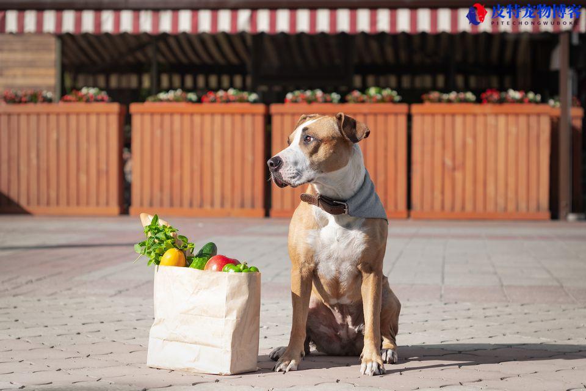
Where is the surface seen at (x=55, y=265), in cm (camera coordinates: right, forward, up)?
(-216, 744, -64)

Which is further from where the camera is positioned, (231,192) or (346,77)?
(346,77)

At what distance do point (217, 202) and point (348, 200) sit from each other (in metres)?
9.12

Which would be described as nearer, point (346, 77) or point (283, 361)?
point (283, 361)

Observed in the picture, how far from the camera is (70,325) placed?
4828mm

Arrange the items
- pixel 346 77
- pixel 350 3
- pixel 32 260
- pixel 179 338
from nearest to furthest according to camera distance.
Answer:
1. pixel 179 338
2. pixel 32 260
3. pixel 350 3
4. pixel 346 77

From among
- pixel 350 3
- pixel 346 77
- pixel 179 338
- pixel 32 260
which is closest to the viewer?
pixel 179 338

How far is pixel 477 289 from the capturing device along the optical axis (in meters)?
6.26

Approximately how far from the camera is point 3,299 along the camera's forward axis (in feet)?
18.8

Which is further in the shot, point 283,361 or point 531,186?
point 531,186

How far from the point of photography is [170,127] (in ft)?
42.2

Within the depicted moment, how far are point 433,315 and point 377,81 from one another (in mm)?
13210

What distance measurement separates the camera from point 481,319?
5.19m

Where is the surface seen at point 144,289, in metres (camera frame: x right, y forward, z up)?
(-1.12, 6.19, -0.71)

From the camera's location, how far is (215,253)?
3.98 meters

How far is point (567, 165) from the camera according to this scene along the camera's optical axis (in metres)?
12.3

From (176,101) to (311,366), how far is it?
9461mm

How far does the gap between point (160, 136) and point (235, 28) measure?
205 cm

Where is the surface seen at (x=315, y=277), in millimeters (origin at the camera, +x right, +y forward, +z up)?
(106, 3889, -390)

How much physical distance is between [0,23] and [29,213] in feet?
9.98

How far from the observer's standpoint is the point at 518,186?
12.4 m

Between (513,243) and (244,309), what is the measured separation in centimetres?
639

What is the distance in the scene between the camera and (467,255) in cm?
831
